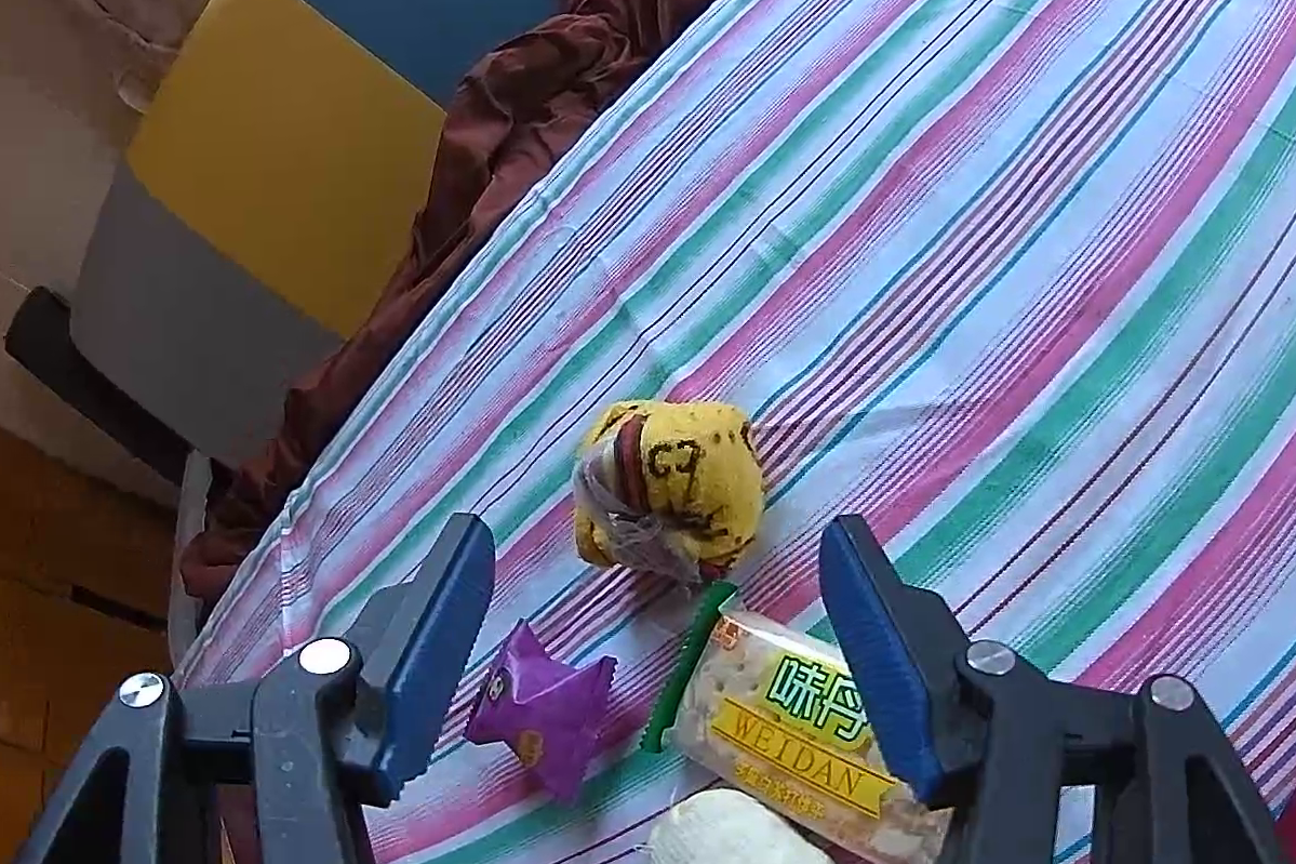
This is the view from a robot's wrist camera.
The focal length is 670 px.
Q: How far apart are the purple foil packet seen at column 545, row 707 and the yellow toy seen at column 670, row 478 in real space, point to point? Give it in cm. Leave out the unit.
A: 9.3
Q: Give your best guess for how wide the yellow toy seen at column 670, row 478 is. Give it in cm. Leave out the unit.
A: 6.2
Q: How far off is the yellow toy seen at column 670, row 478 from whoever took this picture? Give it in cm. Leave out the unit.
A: 19.7
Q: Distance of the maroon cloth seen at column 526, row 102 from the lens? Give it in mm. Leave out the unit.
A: 564
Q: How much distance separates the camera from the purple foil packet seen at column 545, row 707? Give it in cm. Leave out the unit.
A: 20.0
